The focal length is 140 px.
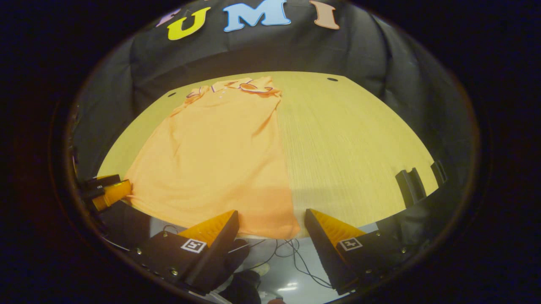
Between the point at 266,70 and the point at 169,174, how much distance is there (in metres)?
0.713

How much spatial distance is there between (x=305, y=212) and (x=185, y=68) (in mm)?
948

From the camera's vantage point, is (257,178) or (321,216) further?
(257,178)

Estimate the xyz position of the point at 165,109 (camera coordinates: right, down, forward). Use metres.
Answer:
(-0.433, -0.215, 0.392)

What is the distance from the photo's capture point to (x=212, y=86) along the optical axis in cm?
45.8

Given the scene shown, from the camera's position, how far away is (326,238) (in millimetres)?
81

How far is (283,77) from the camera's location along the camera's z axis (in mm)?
508

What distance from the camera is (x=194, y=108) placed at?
338 mm

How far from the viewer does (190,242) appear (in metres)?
0.062

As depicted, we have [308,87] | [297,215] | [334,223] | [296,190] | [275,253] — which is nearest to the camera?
[334,223]

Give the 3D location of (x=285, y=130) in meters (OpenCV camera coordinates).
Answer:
(0.028, -0.053, 0.248)

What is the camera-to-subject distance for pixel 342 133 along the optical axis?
239mm

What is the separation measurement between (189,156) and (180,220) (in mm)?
128

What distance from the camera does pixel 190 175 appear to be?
183 mm

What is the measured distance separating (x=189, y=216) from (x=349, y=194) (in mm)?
221

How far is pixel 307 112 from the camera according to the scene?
0.952 feet

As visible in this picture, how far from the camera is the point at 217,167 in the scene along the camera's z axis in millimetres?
193

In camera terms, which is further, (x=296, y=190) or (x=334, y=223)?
(x=296, y=190)

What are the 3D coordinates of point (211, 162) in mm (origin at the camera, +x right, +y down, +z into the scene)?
(-96, 12, 200)

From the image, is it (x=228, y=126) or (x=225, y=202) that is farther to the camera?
(x=228, y=126)

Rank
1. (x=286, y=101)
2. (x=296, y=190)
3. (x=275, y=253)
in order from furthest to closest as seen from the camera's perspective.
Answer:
(x=275, y=253) > (x=286, y=101) > (x=296, y=190)

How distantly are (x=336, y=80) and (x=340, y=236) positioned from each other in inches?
26.85
